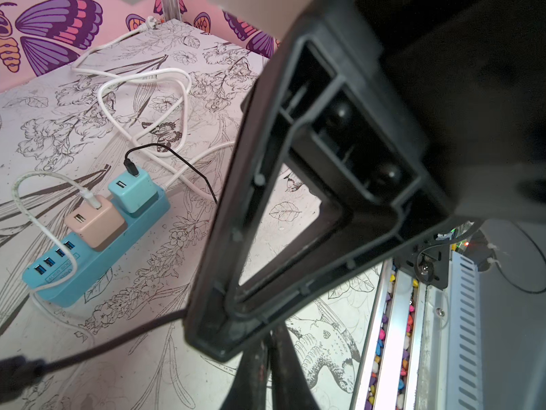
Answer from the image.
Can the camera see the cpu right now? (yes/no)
no
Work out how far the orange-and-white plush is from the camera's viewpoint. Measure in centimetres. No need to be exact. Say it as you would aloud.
not in this picture
